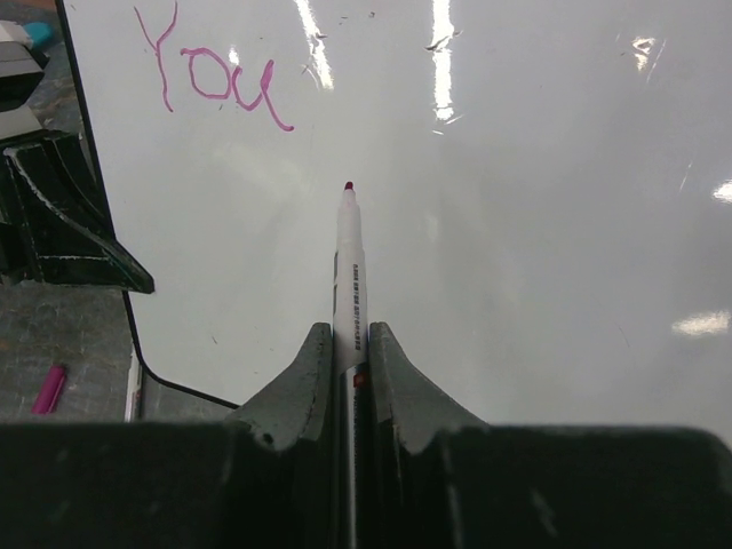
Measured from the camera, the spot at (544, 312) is 25.8 cm away.
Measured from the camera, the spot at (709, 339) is 23.5 cm away.
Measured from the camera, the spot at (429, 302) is 27.9 cm away.
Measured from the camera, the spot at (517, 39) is 20.9 cm away.
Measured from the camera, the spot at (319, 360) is 11.0 cm away.
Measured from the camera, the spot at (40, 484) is 3.2 cm away.
